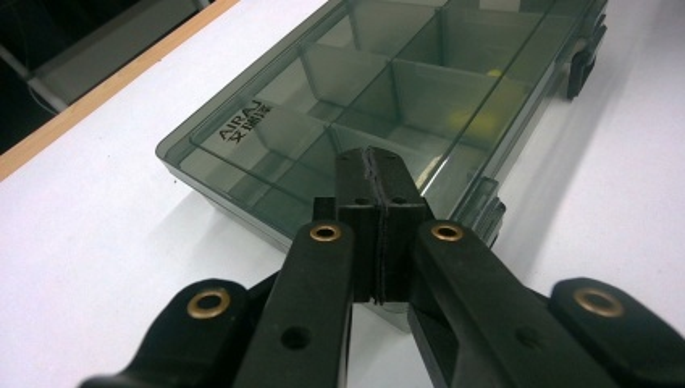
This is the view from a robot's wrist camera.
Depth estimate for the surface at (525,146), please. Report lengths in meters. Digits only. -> 0.168
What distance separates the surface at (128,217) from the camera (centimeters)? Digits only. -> 20.9
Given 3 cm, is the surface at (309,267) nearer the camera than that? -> No.
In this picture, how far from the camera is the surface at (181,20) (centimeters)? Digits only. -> 159.7
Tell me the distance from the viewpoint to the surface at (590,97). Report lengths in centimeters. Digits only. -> 17.6
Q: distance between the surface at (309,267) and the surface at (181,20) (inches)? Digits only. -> 73.9
